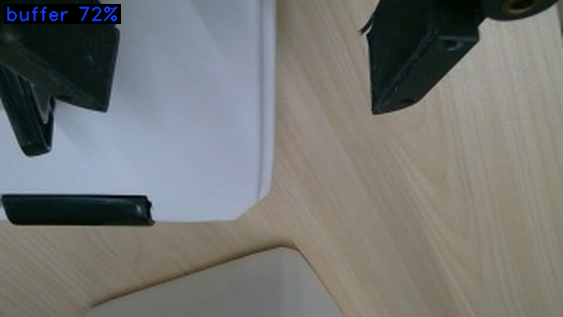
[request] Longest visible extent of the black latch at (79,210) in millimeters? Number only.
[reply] 68
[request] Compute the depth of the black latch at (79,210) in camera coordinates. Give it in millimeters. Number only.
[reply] 179
